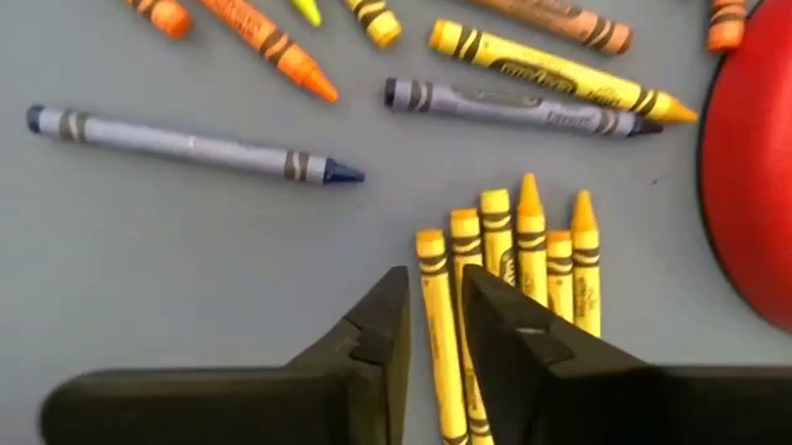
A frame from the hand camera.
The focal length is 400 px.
> quick one: does the blue-grey crayon near 64,124 move right or left to get to the yellow crayon near 472,45?
right
> If the gripper has to reach the yellow crayon near 472,45, which way should it move vertically in the image, up or down?
up
> Is 6 centimetres of forward travel enough to carry the fingertips beyond the point where they line up with the yellow crayon near 472,45? Return a boolean.
true
